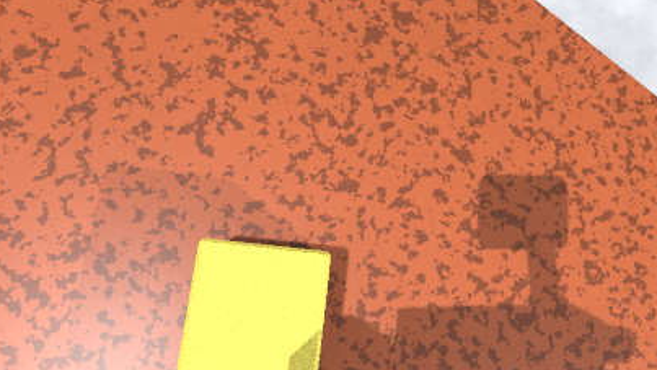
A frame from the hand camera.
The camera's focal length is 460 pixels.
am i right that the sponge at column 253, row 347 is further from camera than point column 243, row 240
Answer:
no
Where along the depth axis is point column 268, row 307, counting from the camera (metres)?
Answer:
0.226m
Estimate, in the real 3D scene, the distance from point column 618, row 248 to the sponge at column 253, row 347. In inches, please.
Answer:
9.0in
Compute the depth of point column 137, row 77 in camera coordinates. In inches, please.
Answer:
11.3in
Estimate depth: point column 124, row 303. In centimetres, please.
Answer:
25.3cm
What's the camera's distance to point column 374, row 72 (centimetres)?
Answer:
29.6cm
